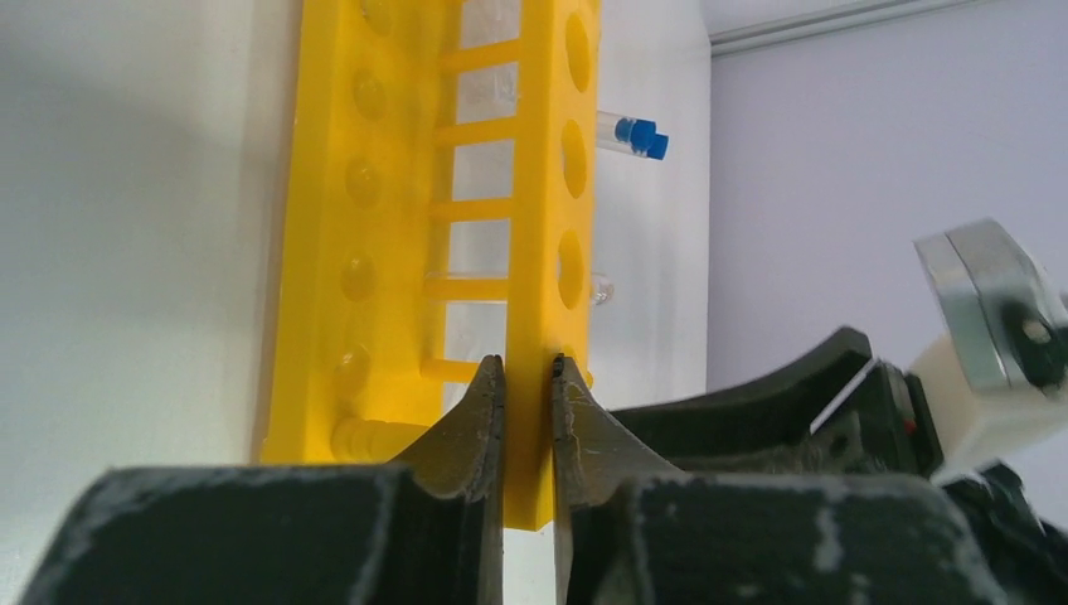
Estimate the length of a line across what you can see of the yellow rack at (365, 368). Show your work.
Actual span ≈ 9.3 cm
Edges: (285, 237), (590, 267)
Span in pixels = √((590 − 285)² + (267 − 237)²) = 306 px
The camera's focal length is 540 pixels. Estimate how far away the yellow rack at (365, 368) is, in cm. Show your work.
Distance = focal length × actual span ÷ span in pixels = 540 × 9.3 ÷ 306 = 16.4 cm
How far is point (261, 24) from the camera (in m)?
0.167
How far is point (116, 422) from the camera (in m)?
0.133
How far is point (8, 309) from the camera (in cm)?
11.5
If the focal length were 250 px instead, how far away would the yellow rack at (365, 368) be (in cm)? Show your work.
Distance = focal length × actual span ÷ span in pixels = 250 × 9.3 ÷ 306 = 7.6 cm
